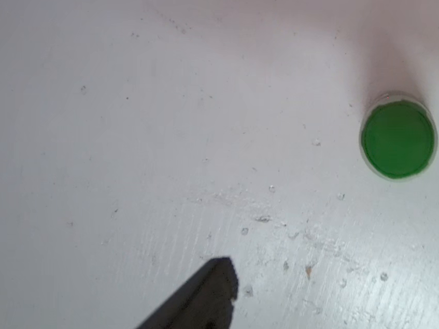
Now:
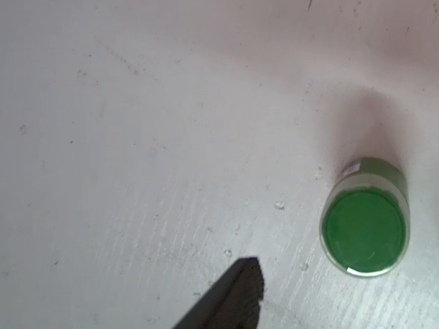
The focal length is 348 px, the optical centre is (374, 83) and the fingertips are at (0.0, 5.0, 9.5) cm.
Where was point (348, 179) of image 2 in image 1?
[379, 101]
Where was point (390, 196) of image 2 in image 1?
[421, 110]
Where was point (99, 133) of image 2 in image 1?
[152, 88]
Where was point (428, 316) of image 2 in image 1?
out of view
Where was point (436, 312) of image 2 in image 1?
out of view
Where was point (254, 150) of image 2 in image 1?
[292, 93]
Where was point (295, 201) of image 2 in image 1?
[330, 137]
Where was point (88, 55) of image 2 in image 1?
[140, 19]
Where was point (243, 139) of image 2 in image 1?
[282, 84]
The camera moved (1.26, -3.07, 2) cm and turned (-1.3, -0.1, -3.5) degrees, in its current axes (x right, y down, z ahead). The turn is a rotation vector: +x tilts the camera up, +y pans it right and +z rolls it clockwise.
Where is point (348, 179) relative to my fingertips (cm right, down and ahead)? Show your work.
Match in image 1: (379, 101)
Lens distortion: small
With the camera's turn undone = (379, 101) rotated by (1.3, 0.1, 3.5) degrees = (379, 93)
Parallax in y = 93 - 179 = -86 px
Pixels from centre = 93 - 83 = 10 px
Depth = (focal length * move down - pixels from centre * move ahead) / parallax = (348 * (-3.07) - 10 * 2) / (-86) = (-1068.36 - 20) / (-86) = -1088.36 / (-86) = 12.7 cm
Right of the camera ~ -1.0 cm
Down from the camera ~ 3.3 cm
Offset = (right, down, depth) - fingertips = (-1.0, 3.3, 12.7) - (0.0, 5.0, 9.5) = (-1.0, -1.7, 3.2) cm
Between the fingers? no
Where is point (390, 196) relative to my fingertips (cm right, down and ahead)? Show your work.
Match in image 1: (421, 110)
Lens distortion: small
With the camera's turn undone = (421, 110) rotated by (1.3, 0.1, 3.5) degrees = (420, 105)
Parallax in y = 105 - 196 = -91 px
Pixels from centre = 105 - 83 = 22 px
Depth = (focal length * move down - pixels from centre * move ahead) / parallax = (348 * (-3.07) - 22 * 2) / (-91) = (-1068.36 - 44) / (-91) = -1112.36 / (-91) = 12.2 cm
Right of the camera ~ 0.5 cm
Down from the camera ~ 3.7 cm
Offset = (right, down, depth) - fingertips = (0.5, 3.7, 12.2) - (0.0, 5.0, 9.5) = (0.5, -1.3, 2.7) cm
Between the fingers? no
